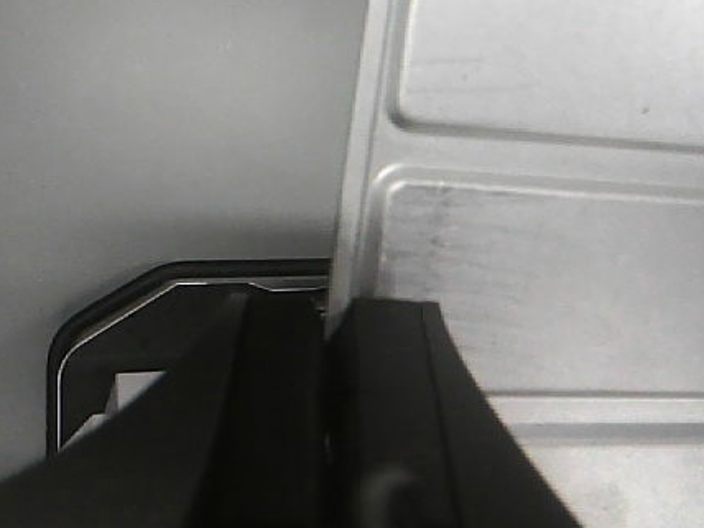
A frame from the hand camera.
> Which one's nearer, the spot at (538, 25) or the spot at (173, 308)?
the spot at (538, 25)
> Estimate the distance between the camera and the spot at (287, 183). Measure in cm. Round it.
approx. 104 cm
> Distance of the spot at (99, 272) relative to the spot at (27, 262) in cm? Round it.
approx. 9 cm
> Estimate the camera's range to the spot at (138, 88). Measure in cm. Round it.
approx. 90 cm
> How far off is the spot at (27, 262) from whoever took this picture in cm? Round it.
approx. 91 cm
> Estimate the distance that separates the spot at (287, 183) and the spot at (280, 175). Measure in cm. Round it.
approx. 2 cm
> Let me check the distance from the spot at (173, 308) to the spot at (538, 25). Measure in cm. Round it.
approx. 77 cm
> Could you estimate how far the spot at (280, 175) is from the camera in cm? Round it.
approx. 102 cm
